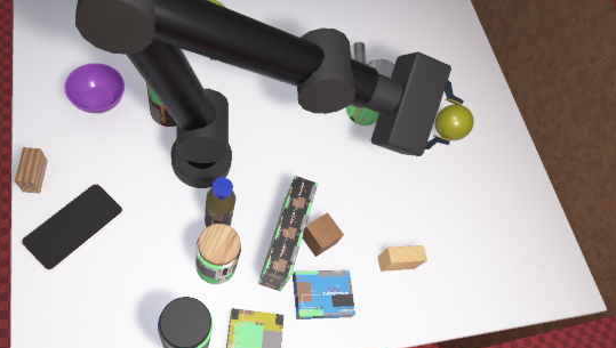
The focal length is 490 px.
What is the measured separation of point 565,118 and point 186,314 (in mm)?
773

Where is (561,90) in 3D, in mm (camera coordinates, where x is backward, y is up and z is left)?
(-966, 151, -462)

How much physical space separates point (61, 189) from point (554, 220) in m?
0.890

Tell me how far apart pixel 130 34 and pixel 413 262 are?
551 mm

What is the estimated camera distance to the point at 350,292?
0.784 meters

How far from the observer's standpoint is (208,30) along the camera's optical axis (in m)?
0.563

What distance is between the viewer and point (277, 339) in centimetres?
72.3

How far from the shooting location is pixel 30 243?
2.371ft

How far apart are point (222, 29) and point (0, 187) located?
1.164m

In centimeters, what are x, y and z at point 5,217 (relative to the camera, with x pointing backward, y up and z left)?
(-134.4, -12.4, 87.8)

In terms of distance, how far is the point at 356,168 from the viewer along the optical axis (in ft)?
3.032

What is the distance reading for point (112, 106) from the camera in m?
0.835

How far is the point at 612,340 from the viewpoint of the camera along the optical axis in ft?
5.215

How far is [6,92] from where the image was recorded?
1.524 meters

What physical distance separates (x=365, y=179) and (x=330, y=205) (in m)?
0.088

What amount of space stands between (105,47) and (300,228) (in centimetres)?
37.4

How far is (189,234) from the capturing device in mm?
795

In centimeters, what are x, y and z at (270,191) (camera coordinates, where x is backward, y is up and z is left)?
(-86.4, -3.1, 6.8)
